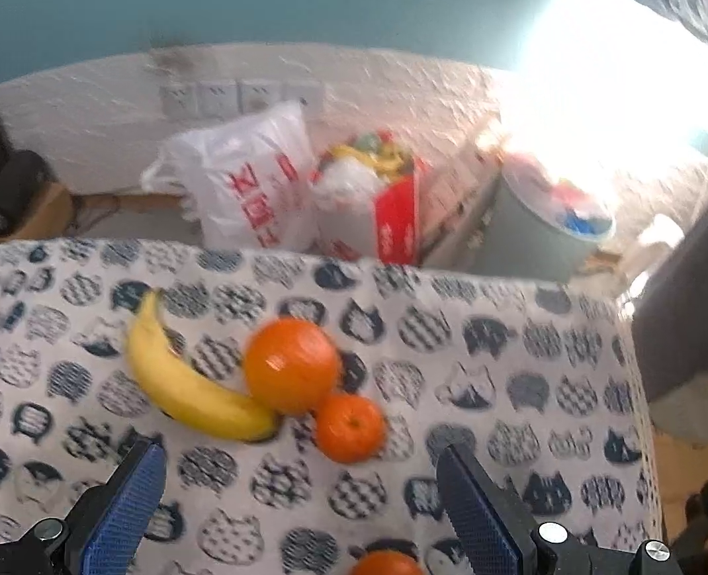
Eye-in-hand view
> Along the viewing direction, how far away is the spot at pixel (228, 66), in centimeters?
69.5
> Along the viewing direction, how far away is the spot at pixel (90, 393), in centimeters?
26.3
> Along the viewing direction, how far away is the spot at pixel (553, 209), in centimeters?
62.6
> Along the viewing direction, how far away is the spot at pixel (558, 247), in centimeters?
64.8
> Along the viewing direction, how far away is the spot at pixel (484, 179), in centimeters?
72.5
